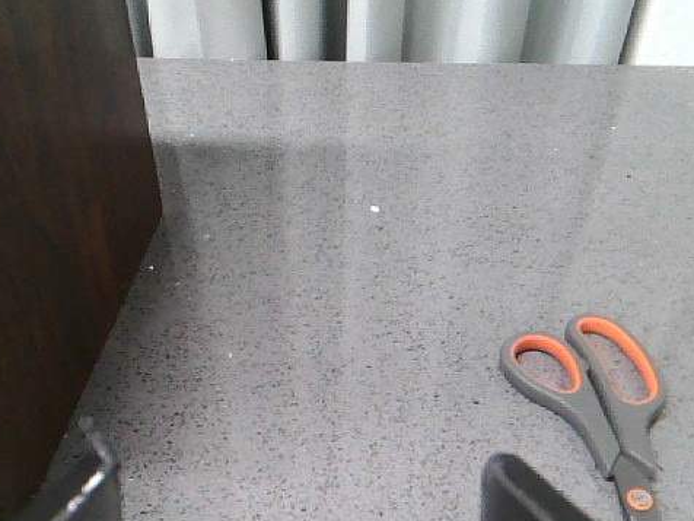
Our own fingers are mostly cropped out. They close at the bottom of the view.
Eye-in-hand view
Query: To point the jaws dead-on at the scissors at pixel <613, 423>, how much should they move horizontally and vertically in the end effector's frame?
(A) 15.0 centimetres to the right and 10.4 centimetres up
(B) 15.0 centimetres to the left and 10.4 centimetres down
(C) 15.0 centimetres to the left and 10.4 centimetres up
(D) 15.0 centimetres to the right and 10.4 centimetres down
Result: D
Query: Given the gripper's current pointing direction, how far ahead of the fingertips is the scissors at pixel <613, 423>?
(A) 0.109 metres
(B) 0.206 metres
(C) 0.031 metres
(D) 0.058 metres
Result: B
